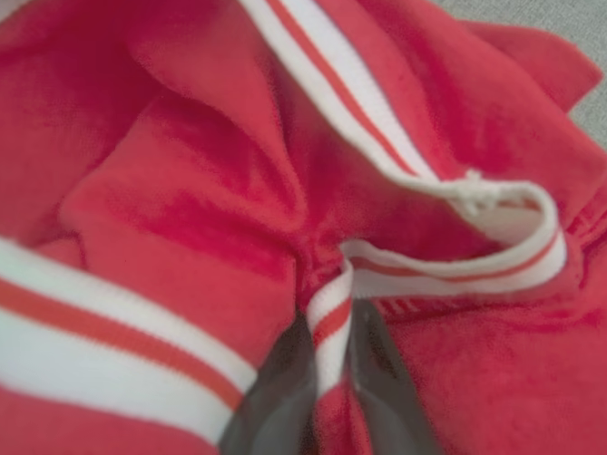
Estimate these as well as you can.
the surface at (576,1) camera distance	201 mm.
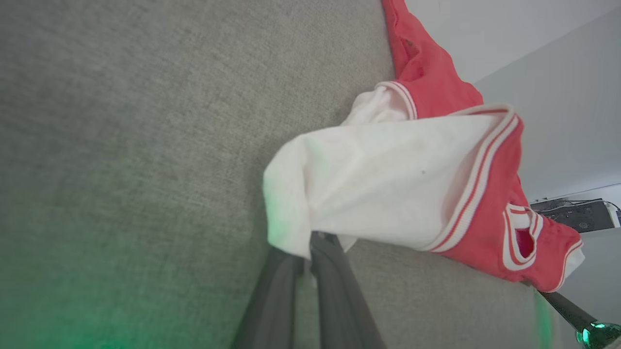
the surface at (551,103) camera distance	675 mm.
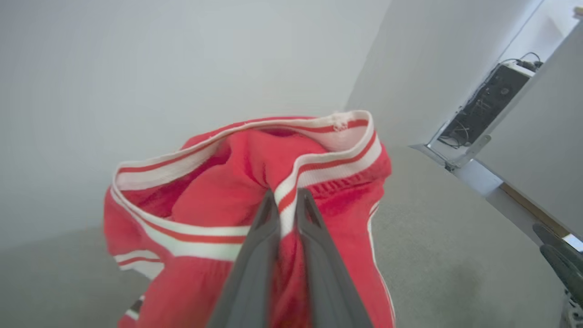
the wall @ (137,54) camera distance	324 mm.
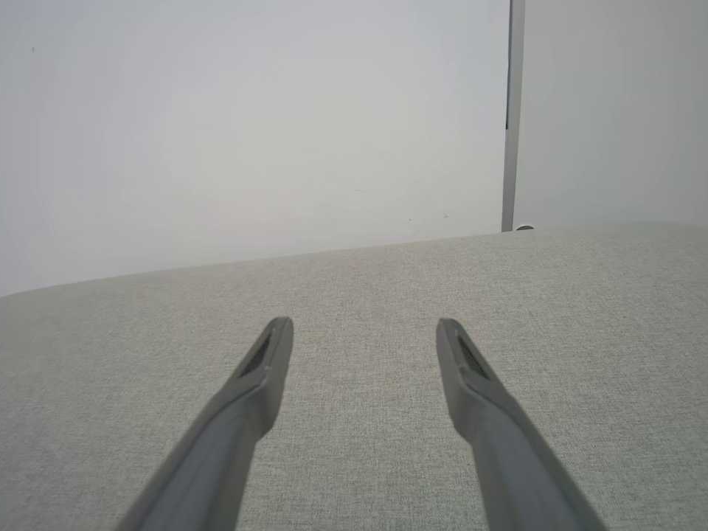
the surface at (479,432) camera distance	77 mm.
